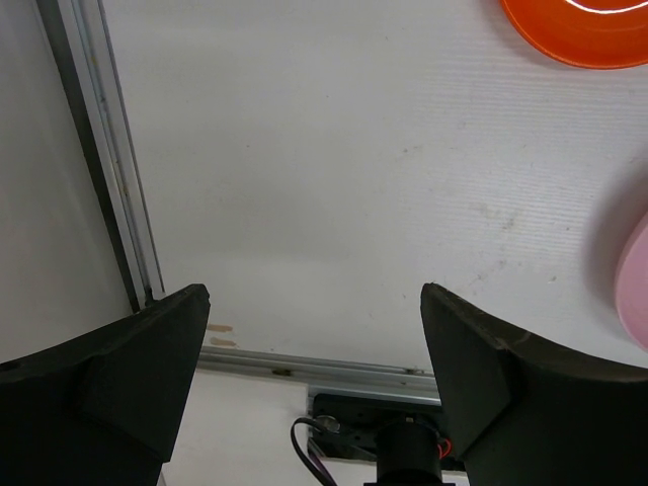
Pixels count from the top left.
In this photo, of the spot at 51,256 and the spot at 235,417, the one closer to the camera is the spot at 51,256.
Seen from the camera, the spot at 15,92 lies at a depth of 0.28 m.
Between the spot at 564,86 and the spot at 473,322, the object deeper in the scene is the spot at 564,86.
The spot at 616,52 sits 0.22 m from the camera.
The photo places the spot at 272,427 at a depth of 0.44 m.
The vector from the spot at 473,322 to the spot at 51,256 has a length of 0.35 m.
